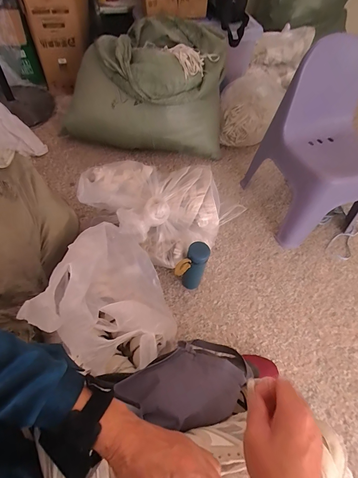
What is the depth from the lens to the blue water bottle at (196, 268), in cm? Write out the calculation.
Opposite edges: (202, 242), (187, 289)
Real span parallel to the image plane ≈ 15.7 cm
Apparent span = √((202 - 187)² + (289 - 242)²) = 49 px
Focal length ≈ 280 px
Depth = focal length · real span / apparent span = 280 · 15.7 / 49 = 89.7 cm
